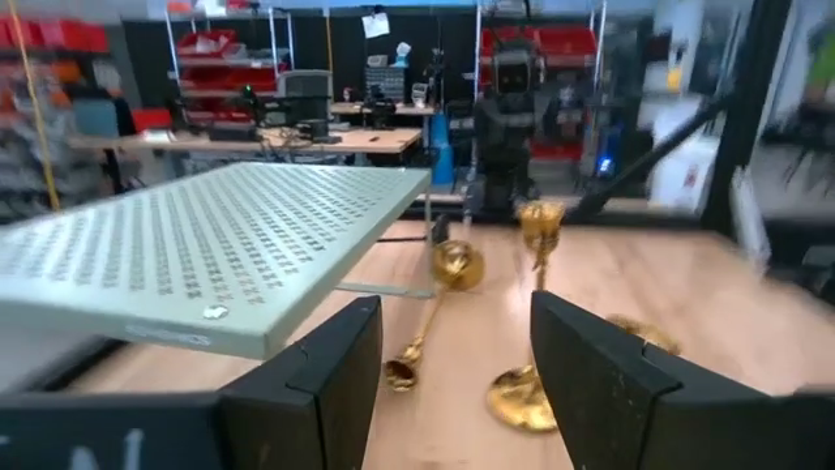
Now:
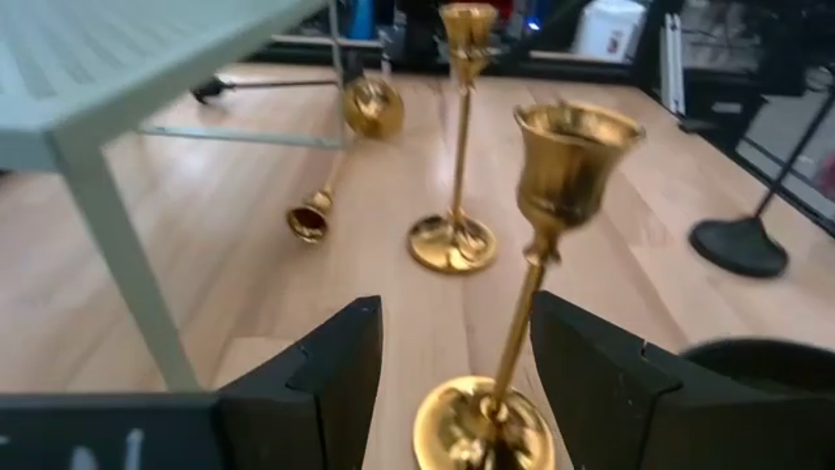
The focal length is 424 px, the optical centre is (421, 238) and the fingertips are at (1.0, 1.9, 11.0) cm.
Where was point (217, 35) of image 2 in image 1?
[358, 235]
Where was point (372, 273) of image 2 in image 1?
[456, 427]
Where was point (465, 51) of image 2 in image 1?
[538, 242]
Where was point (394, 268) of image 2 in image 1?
[476, 423]
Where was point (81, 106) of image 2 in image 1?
[280, 312]
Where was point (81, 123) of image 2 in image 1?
[280, 323]
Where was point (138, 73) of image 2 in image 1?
[309, 280]
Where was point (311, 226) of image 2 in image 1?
[402, 377]
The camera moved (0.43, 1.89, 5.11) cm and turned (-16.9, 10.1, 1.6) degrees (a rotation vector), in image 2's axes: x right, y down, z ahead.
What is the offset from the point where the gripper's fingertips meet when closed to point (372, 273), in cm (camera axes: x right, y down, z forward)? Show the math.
Same point in image 1: (456, 427)
Lens distortion: small
Without the rotation = (456, 427) rotated by (16.9, -10.1, -1.6) degrees = (384, 291)
Disparity in y = 291 - 273 = 18 px
Pixels from centre = 291 - 238 = 53 px
Depth = (focal length × move down - pixels from centre × move ahead) / disparity = (424 × 1.89 - 53 × 5.11) / 18 = (801.36 - 270.83) / 18 = 530.53 / 18 = 29.5 cm
Right of the camera = (x - centre x) × depth / focal length = (372 - 421) × 29.5 / 424 = -3.4 cm
Down from the camera = (y - centre y) × depth / focal length = (273 - 238) × 29.5 / 424 = 2.4 cm
From the fingertips = (right, down, depth) - fingertips = (-3.4, 2.4, 29.5) - (1.0, 1.9, 11.0) = (-4.4, 0.5, 18.5) cm
Between the fingers? no
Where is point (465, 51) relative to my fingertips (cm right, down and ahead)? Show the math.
Same point in image 1: (538, 242)
Lens distortion: small
Without the rotation = (538, 242) rotated by (16.9, -10.1, -1.6) degrees = (462, 113)
Disparity in y = 113 - 51 = 62 px
Pixels from centre = 113 - 238 = -125 px
Depth = (focal length × move down - pixels from centre × move ahead) / disparity = (424 × 1.89 - (-125) × 5.11) / 62 = (801.36 - (-638.75)) / 62 = 1440.11 / 62 = 23.2 cm
Right of the camera = (x - centre x) × depth / focal length = (465 - 421) × 23.2 / 424 = 2.4 cm
Down from the camera = (y - centre y) × depth / focal length = (51 - 238) × 23.2 / 424 = -10.2 cm
From the fingertips = (right, down, depth) - fingertips = (2.4, -10.2, 23.2) - (1.0, 1.9, 11.0) = (1.4, -12.1, 12.2) cm
Between the fingers? no
